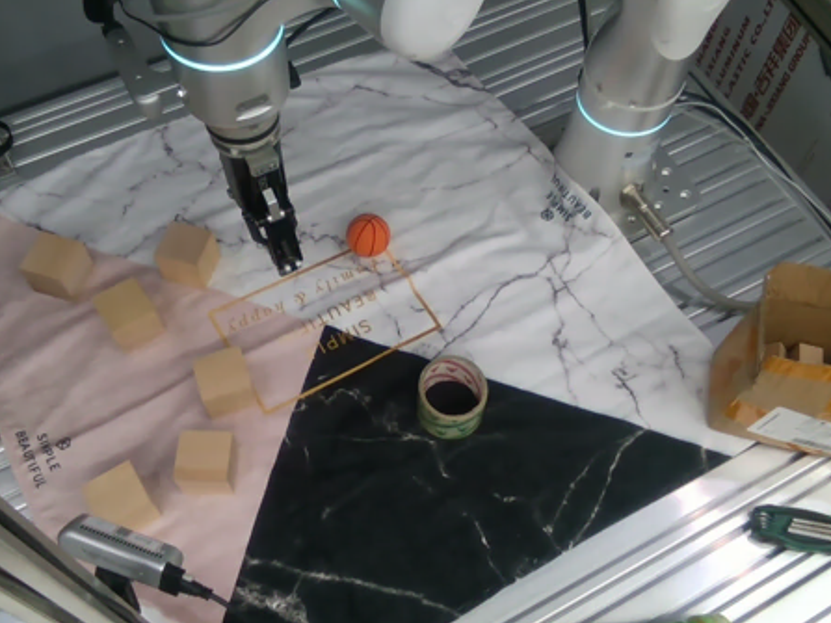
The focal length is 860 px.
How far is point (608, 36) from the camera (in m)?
0.992
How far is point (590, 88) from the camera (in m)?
1.056
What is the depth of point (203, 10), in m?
0.632
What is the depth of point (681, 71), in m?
1.005
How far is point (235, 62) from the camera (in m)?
0.685
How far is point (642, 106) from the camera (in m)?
1.035
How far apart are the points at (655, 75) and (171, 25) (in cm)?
57.9
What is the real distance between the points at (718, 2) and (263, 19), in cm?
52.5
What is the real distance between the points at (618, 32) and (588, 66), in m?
0.078
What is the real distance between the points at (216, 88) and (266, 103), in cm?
5.0
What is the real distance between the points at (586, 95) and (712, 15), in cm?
18.0
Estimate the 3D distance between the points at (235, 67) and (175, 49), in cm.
4.8
